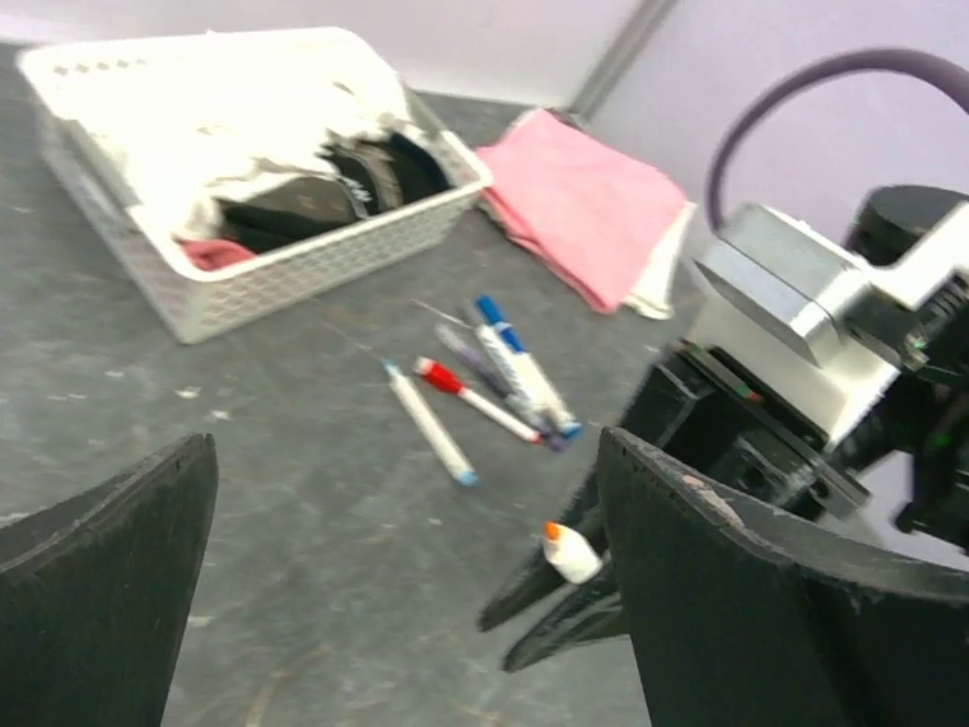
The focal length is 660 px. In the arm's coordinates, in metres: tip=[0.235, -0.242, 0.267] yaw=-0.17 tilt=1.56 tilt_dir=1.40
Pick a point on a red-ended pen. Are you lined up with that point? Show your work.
Red-ended pen: at (429, 370)
Spot straight below the gripper: (204, 690)
Offset right in the picture ≈ 0.122 m
Offset up in the picture ≈ 0.231 m
Picture right, in the arm's axes = (cos(yaw), sin(yaw)) = (cos(-0.17), sin(-0.17)) = (0.986, -0.169)
Picture up, in the arm's axes = (-sin(yaw), cos(yaw)) = (0.169, 0.986)
Move = offset right × picture right + offset up × picture up = 0.122 × (0.986, -0.169) + 0.231 × (0.169, 0.986) = (0.159, 0.207) m
Goal = tip + move = (0.235, -0.242) + (0.159, 0.207) = (0.394, -0.035) m
Distance to move = √(0.159² + 0.207²) = 0.261 m
Lined up (within 0.02 m)? 0.261 ≥ 0.02, so no
